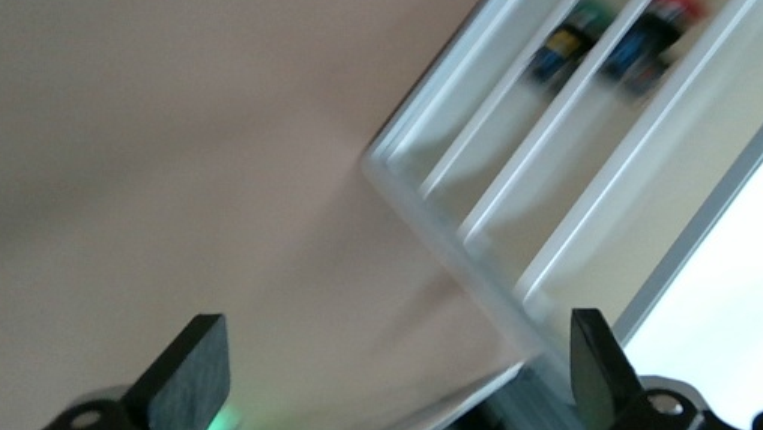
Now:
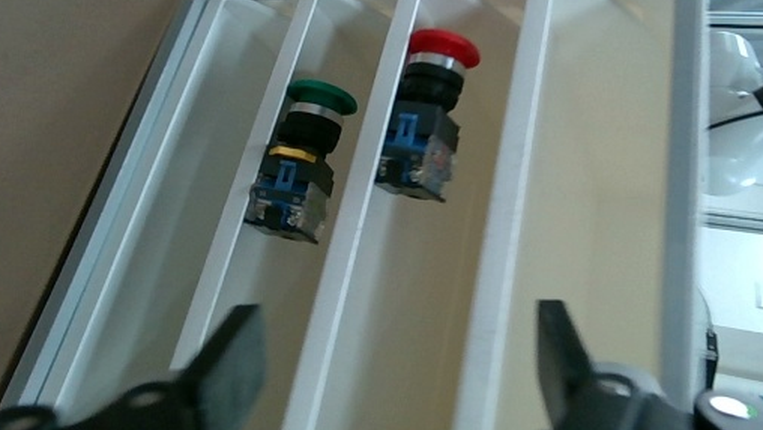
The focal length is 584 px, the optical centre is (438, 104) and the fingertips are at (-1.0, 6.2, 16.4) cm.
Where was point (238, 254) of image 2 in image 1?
[513, 93]
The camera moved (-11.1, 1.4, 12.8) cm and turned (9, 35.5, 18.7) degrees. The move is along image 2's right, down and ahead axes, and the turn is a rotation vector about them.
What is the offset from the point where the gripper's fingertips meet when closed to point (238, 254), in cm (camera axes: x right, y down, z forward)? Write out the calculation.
Same point in image 1: (513, 93)
Lens distortion: small
Without the rotation = (513, 93) rotated by (-9, -35.5, -18.7) degrees = (139, 230)
Shift in x = 139 - 238 = -99 px
Pixels from centre = 139 - 438 = -299 px
Depth = (focal length × move right - pixels from centre × move ahead) / shift = (584 × (-11.1) - (-299) × 12.8) / (-99) = (-6482.4 - (-3827.2)) / (-99) = -2655.2 / (-99) = 26.8 cm
Right of the camera = (x - centre x) × depth / focal length = (238 - 438) × 26.8 / 584 = -9.2 cm
Down from the camera = (y - centre y) × depth / focal length = (254 - 104) × 26.8 / 584 = 6.9 cm
Offset = (right, down, depth) - fingertips = (-9.2, 6.9, 26.8) - (-1.0, 6.2, 16.4) = (-8.2, 0.7, 10.4) cm
Between the fingers? no
